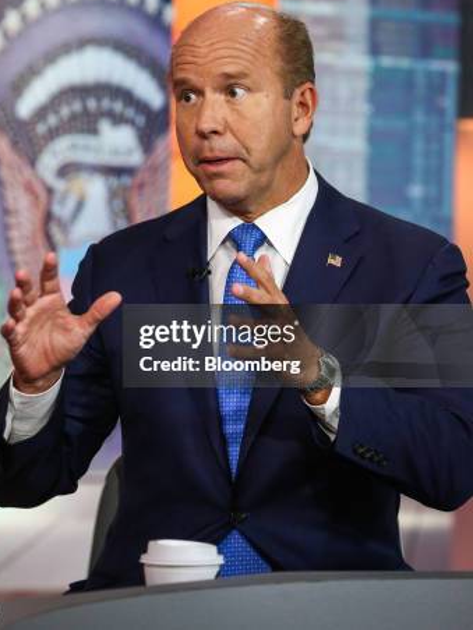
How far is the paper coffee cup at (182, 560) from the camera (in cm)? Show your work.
Edges: (142, 564), (223, 557)
Real span ≈ 8.2 cm
Apparent span = √((223 − 142)² + (564 − 557)²) = 81 px
Focal length ≈ 5610 px
Distance from the camera = focal length × real span / apparent span = 5610 × 8.2 / 81 = 567.9 cm
